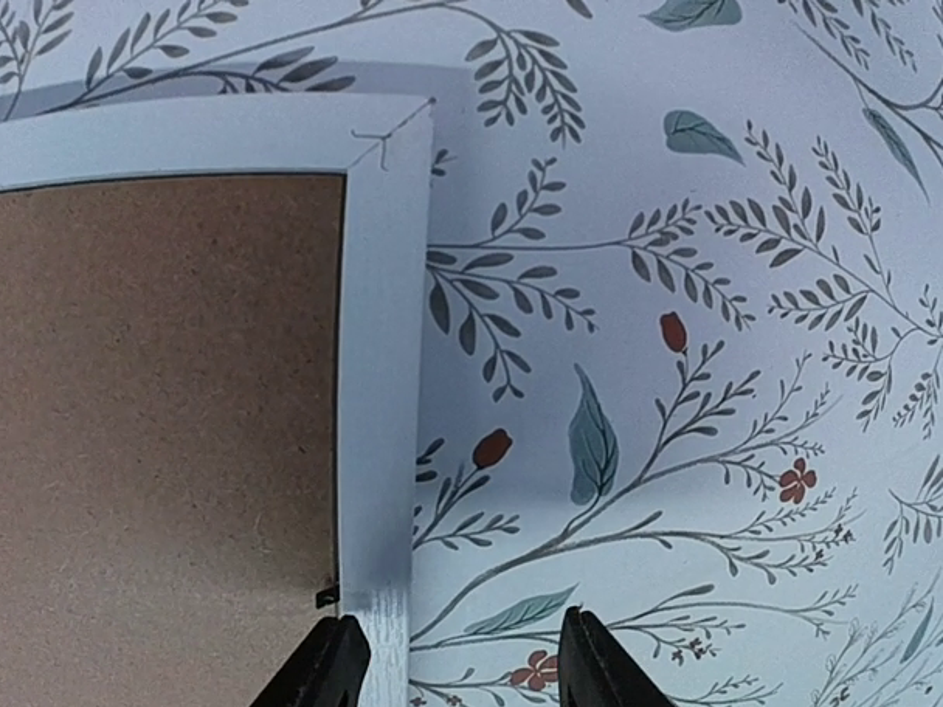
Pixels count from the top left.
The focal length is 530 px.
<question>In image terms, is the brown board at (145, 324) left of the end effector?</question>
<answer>Yep.</answer>
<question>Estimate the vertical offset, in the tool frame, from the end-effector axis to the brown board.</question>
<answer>5.5 centimeters up.</answer>
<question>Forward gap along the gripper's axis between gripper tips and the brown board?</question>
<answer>Around 2.7 centimeters.</answer>
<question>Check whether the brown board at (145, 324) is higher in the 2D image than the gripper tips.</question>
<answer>Yep.</answer>
